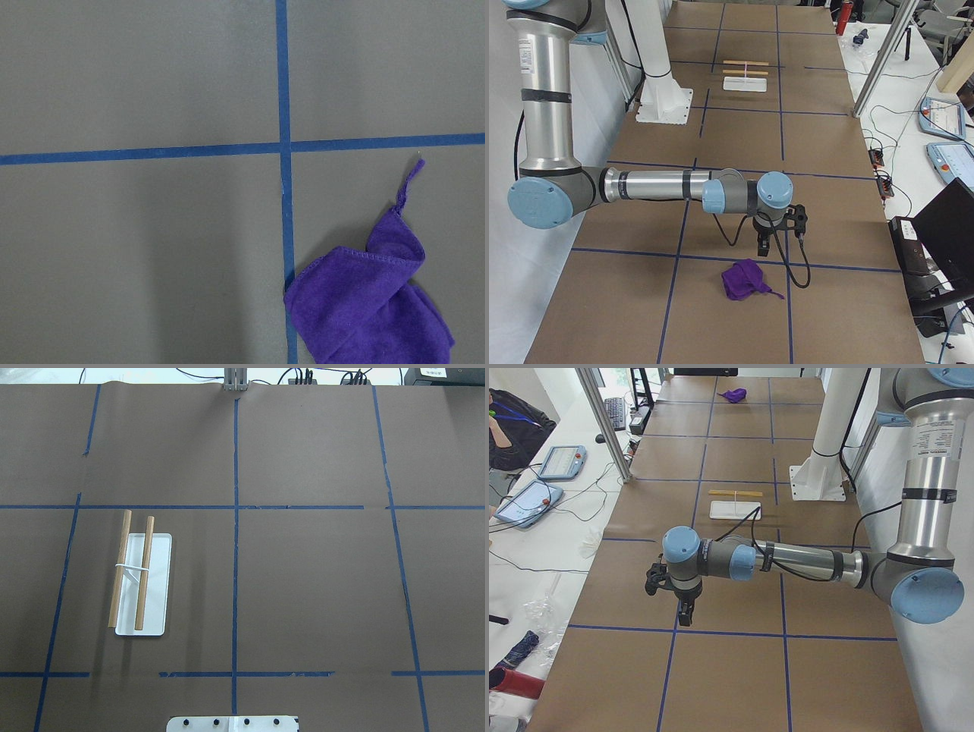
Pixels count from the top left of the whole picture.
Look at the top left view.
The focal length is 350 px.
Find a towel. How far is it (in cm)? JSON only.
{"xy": [371, 311], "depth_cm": 29.6}
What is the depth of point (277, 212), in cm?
33.1
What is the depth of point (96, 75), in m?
0.342
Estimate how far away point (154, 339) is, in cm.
34.3
